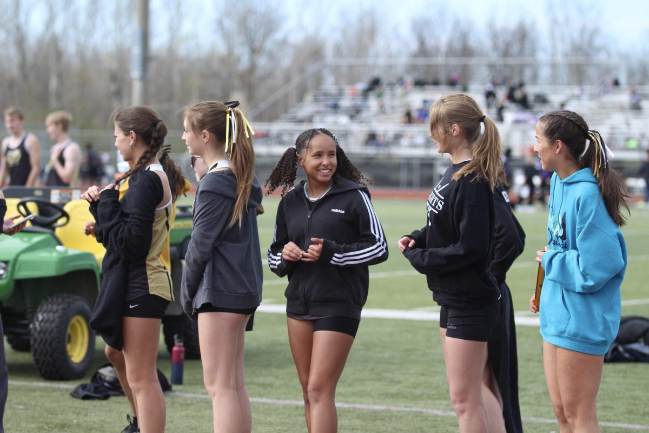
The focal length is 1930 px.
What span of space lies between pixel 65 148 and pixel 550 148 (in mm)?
14311

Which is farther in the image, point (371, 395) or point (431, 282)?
point (371, 395)

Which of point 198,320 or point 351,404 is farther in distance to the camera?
point 351,404

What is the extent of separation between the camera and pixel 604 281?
317 inches

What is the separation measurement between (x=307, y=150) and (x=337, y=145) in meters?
0.37

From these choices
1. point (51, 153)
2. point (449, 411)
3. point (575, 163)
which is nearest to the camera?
point (575, 163)

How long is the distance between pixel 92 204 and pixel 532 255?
82.4ft

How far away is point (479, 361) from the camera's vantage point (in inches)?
348

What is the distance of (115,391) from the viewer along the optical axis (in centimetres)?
1344

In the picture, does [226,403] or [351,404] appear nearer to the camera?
[226,403]

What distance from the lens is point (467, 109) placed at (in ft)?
29.9

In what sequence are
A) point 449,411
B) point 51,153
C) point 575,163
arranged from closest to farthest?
point 575,163 → point 449,411 → point 51,153

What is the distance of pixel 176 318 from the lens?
16.0m

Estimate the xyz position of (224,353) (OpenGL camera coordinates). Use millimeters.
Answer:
(-467, -642, -9031)

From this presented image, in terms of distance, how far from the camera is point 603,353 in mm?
8211

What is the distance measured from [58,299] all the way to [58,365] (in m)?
0.50

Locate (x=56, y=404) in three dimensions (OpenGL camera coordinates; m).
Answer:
(-1.78, -1.25, -12.79)

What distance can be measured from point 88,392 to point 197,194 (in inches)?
172

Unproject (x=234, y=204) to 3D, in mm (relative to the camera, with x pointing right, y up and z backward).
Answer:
(-422, 55, -9086)

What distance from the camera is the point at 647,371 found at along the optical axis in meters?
15.6

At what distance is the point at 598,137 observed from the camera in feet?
28.5

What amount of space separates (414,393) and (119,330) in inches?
192

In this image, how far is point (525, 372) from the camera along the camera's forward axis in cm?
1555
